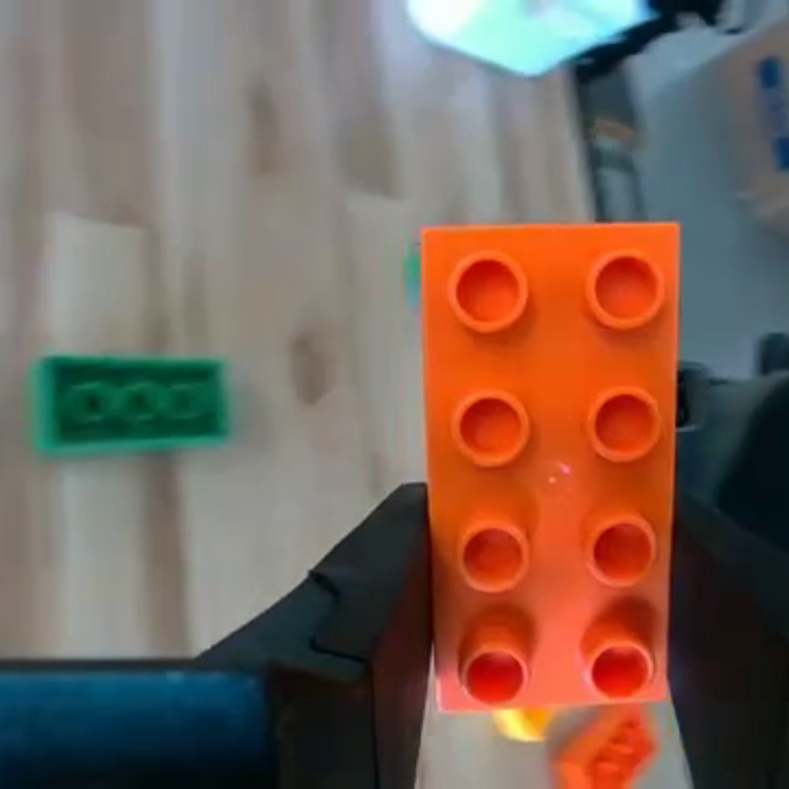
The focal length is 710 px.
the red-orange block at <549, 296> breadth	31mm
est. length of the red-orange block at <549, 296>	62mm
the green block at <119, 404> width (real)	33mm
